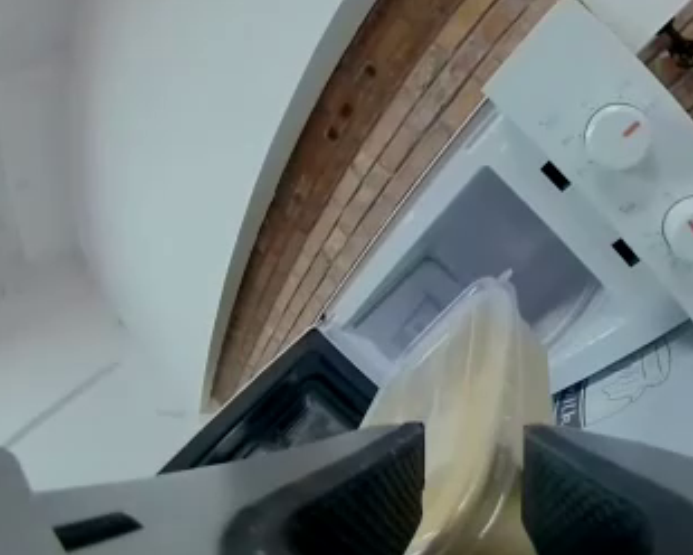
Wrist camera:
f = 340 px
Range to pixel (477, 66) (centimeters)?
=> Estimated at 57.9 cm.
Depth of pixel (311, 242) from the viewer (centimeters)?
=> The camera is 111.9 cm from pixel (311, 242).
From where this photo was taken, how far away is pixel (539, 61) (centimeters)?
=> I'd say 15.2 cm.
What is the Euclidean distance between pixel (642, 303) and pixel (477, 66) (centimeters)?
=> It's about 59.8 cm.
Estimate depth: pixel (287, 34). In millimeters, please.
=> Around 664 mm.
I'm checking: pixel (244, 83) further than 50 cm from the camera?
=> Yes
